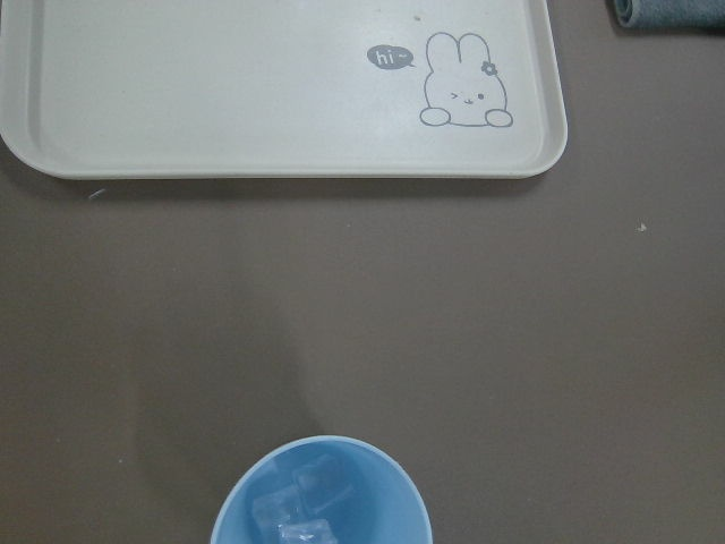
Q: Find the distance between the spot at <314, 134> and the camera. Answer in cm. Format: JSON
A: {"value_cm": 29.4}
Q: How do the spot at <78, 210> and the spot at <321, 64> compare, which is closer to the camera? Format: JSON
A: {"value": "spot at <78, 210>"}
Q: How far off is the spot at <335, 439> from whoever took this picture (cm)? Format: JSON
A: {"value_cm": 18.6}
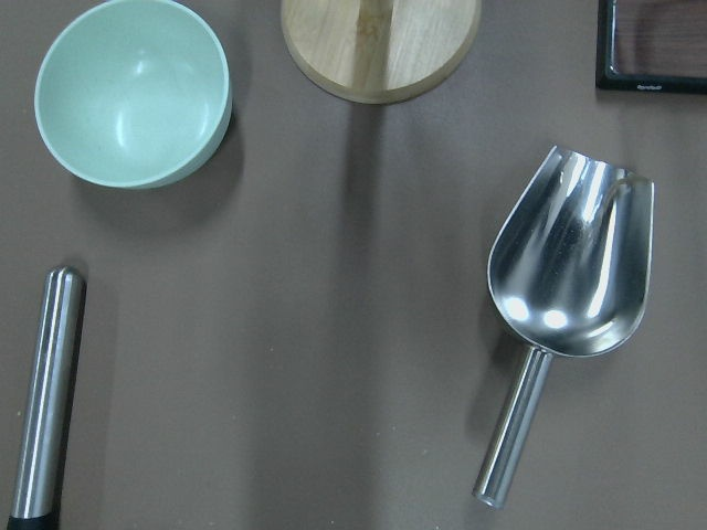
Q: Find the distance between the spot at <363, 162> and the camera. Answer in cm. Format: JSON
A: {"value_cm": 37.5}
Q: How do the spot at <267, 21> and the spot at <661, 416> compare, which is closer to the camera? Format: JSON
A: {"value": "spot at <661, 416>"}
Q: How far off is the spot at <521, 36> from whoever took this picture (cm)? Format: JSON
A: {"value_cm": 37.7}
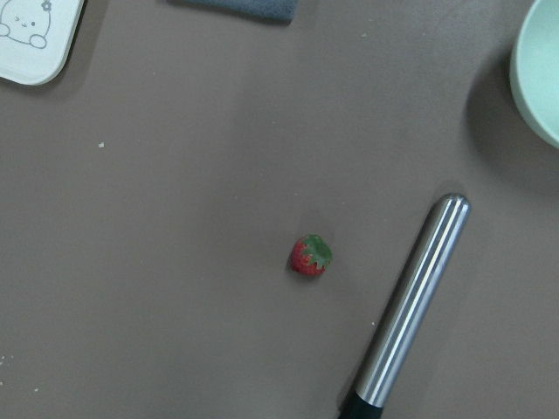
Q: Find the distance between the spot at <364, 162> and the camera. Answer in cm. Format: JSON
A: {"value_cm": 32.7}
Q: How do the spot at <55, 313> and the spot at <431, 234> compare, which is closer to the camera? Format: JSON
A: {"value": "spot at <431, 234>"}
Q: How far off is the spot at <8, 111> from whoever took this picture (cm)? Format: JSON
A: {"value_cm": 37.8}
